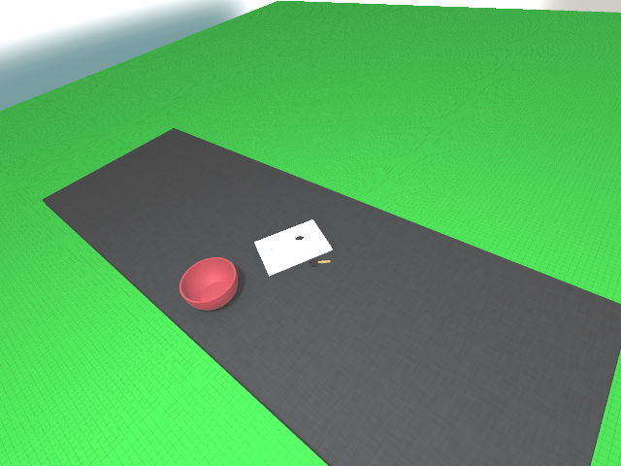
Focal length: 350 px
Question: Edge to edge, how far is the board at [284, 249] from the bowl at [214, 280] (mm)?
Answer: 72 millimeters

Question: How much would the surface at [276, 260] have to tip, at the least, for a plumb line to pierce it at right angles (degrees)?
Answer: 0°

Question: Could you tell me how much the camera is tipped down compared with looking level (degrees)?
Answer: 44°

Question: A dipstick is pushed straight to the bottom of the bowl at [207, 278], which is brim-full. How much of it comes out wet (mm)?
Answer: 56 millimeters

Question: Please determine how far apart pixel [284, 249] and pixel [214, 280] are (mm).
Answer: 179 millimeters

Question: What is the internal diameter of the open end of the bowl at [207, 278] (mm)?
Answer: 115 millimeters

